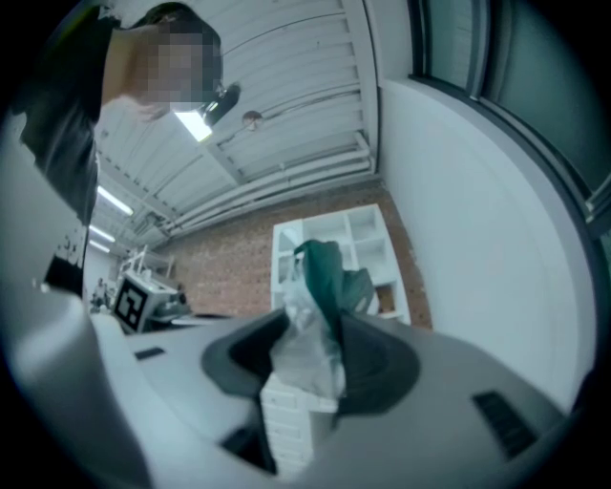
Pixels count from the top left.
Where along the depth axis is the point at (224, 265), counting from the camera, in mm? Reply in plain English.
In this image, the depth of the point at (224, 265) is roughly 1825 millimetres.
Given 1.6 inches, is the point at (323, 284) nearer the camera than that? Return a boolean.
false
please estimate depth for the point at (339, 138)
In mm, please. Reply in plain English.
The estimated depth of the point at (339, 138) from the camera is 1510 millimetres.
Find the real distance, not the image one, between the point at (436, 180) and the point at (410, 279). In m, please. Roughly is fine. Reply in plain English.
From the point at (436, 180) to the point at (410, 279) it is 0.85 metres.
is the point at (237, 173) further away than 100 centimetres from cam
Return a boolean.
true
